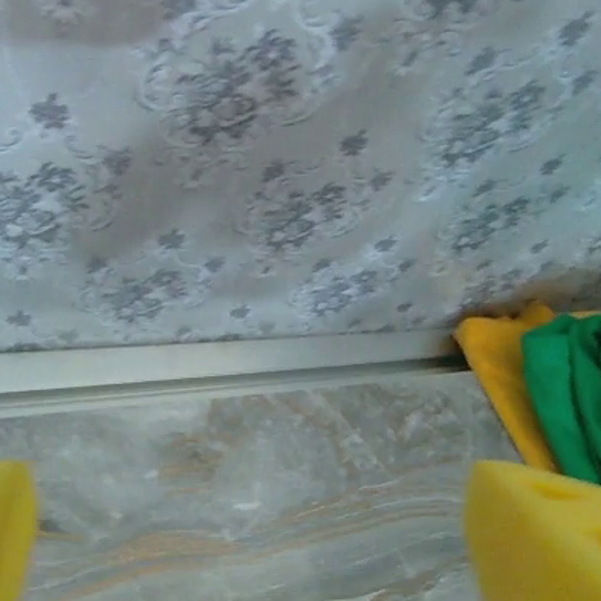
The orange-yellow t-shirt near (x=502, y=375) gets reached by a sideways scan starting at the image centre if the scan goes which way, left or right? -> right
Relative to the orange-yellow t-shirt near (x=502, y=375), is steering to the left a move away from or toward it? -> away from
